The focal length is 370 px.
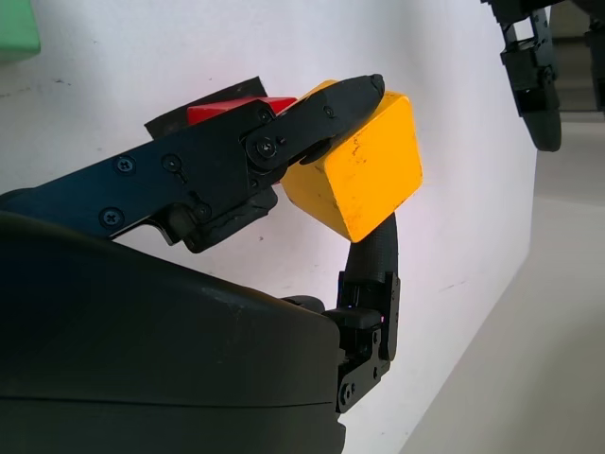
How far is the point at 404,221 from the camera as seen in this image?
418mm

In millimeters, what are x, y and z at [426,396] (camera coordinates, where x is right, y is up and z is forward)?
(181, -261, 572)

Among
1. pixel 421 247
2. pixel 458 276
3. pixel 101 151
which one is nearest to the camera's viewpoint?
pixel 101 151

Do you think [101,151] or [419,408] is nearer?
[101,151]

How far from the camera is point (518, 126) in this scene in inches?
24.08

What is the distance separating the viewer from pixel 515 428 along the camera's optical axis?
2.024 ft

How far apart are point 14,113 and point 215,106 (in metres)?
0.09

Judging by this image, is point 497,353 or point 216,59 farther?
point 497,353

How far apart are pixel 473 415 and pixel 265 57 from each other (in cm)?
65.5

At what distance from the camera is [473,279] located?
2.011 ft

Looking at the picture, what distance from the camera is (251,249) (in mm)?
275

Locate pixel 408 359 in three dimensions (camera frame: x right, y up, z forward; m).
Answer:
(0.133, -0.177, 0.499)

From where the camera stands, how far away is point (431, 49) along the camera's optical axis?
1.266 feet

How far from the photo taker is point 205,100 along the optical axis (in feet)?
0.74

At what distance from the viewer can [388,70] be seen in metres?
0.34

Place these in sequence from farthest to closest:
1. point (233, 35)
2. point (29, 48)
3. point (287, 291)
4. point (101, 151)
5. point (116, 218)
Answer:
point (287, 291), point (233, 35), point (101, 151), point (29, 48), point (116, 218)

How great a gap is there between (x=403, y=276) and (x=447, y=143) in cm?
17.2

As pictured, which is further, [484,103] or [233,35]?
[484,103]

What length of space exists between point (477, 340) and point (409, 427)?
24.6 cm

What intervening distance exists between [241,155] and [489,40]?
19.86 inches

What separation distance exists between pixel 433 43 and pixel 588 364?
653 mm

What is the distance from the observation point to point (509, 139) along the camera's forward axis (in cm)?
59.6

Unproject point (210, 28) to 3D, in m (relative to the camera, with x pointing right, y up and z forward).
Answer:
(-0.059, 0.118, 0.219)
